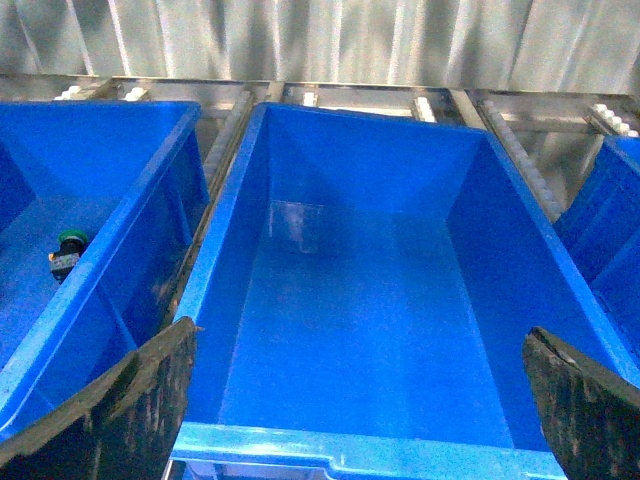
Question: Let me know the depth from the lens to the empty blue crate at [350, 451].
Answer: 21.8 centimeters

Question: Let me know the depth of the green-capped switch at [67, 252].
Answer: 53.8 centimeters

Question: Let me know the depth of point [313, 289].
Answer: 55.0 centimeters

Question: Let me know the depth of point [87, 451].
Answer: 6.2 centimeters

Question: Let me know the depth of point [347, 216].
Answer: 67.9 centimeters

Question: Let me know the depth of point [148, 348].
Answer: 8.4 centimeters

